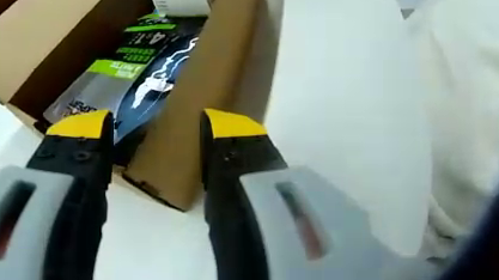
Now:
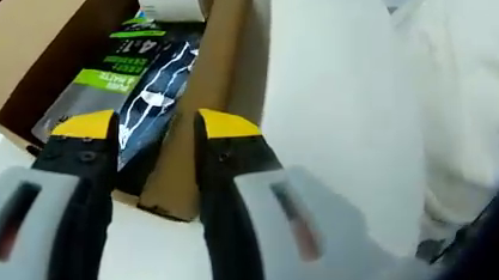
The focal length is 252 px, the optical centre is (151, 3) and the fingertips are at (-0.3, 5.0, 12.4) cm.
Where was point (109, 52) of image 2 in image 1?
[122, 44]
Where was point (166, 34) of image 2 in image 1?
[176, 27]
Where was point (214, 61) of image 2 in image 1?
[218, 51]
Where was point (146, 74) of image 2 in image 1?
[152, 63]
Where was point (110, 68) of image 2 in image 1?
[121, 58]
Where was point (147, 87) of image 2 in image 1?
[153, 74]
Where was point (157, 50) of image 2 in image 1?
[165, 42]
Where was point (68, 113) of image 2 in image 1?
[78, 98]
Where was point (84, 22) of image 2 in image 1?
[100, 17]
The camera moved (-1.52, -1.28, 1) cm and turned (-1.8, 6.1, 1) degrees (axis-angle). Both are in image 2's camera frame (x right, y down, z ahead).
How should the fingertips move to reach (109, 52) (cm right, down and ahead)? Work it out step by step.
In image 1: (122, 44)
Lens distortion: too large to triangulate
Depth ≈ 23.7 cm
Right of the camera = (x - centre x) * depth / focal length = (109 - 151) * 23.7 / 252 = -3.9 cm
Down from the camera = (y - centre y) * depth / focal length = (52 - 3) * 23.7 / 252 = 4.6 cm
Offset = (right, down, depth) - fingertips = (-3.9, 4.6, 23.7) - (-0.3, 5.0, 12.4) = (-3.6, -0.4, 11.3) cm
If I closed now, would that point be between the fingertips? no
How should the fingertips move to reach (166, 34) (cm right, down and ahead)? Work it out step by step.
In image 1: (176, 27)
Lens distortion: small
With the camera's turn undone = (176, 27) rotated by (1.8, -6.1, -1) degrees = (149, 19)
Parallax in x = 149 - 166 = -17 px
Pixels from centre = 149 - 151 = -2 px
Depth = (focal length * move right - pixels from centre * move ahead) / parallax = (252 * (-1.52) - (-2) * 1) / (-17) = (-383.04 - (-2)) / (-17) = -381.04 / (-17) = 22.4 cm
Right of the camera = (x - centre x) * depth / focal length = (166 - 151) * 22.4 / 252 = 1.3 cm
Down from the camera = (y - centre y) * depth / focal length = (34 - 3) * 22.4 / 252 = 2.8 cm
Offset = (right, down, depth) - fingertips = (1.3, 2.8, 22.4) - (-0.3, 5.0, 12.4) = (1.6, -2.2, 10.0) cm
If I closed now, would that point be between the fingertips? no
